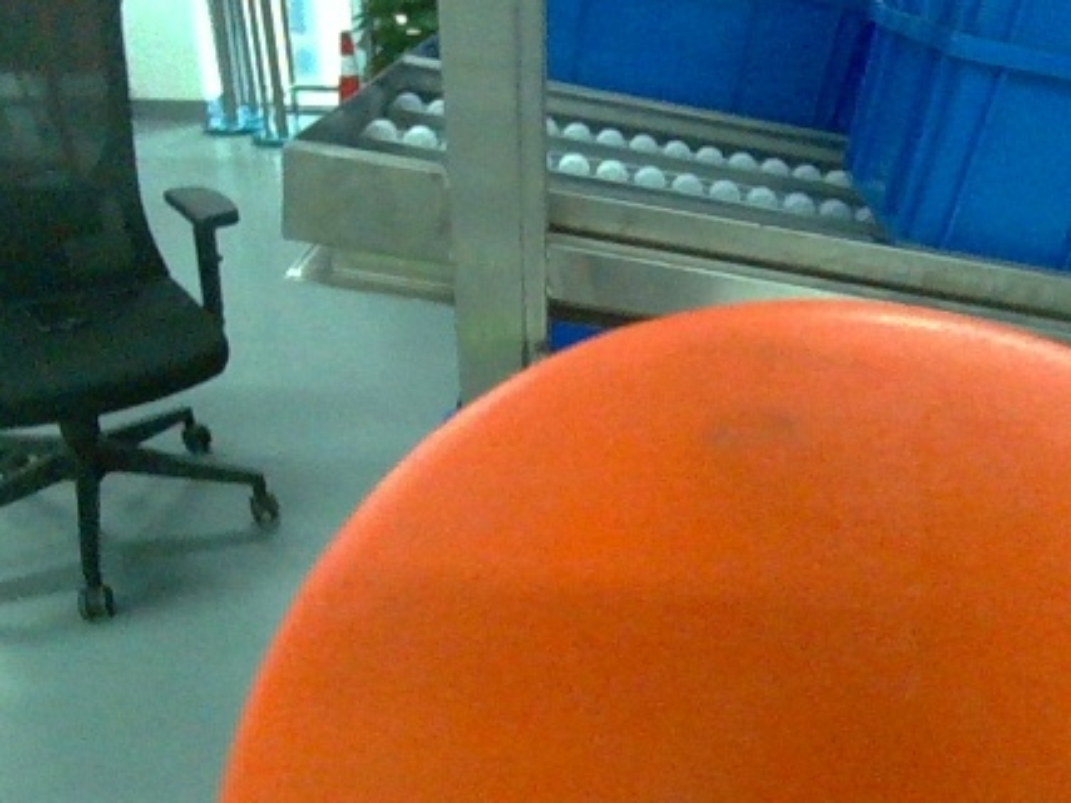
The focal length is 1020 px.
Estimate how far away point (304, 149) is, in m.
0.71
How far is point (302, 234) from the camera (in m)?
0.74
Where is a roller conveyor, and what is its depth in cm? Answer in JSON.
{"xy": [650, 161], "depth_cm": 103.0}
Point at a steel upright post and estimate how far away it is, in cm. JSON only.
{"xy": [492, 111], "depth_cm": 65.1}
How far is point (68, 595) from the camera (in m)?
1.79
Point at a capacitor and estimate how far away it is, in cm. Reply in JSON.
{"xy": [826, 701], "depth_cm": 6.5}
